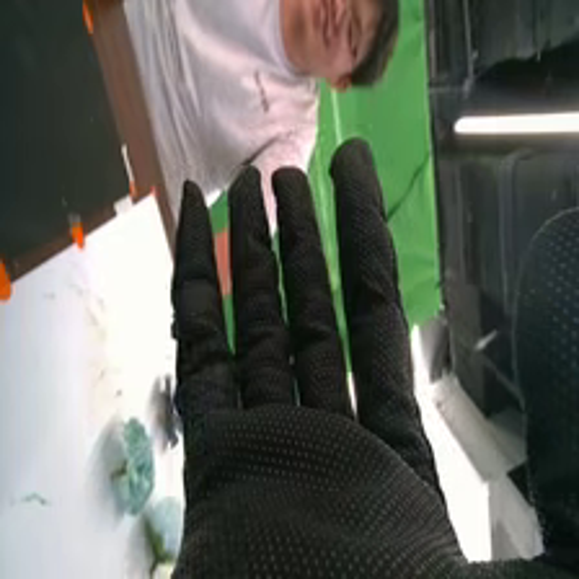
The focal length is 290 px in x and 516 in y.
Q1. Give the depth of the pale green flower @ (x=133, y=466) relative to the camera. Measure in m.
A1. ~0.23 metres

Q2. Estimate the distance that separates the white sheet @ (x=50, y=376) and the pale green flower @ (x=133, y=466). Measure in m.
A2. ~0.07 metres

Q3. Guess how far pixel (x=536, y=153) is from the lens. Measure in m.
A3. ~1.76 metres

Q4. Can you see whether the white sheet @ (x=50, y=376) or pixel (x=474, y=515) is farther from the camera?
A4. pixel (x=474, y=515)

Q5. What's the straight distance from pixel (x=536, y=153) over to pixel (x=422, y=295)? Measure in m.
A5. ~0.94 metres

